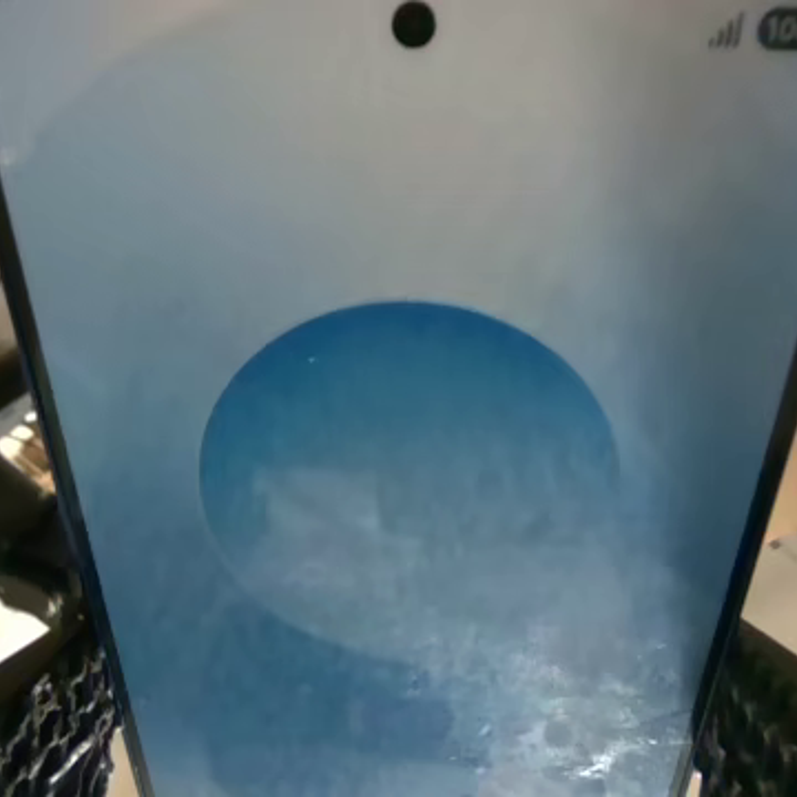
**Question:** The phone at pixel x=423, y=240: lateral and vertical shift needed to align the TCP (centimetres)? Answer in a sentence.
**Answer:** Move 0.2 cm right and 5.7 cm up to align with the phone.

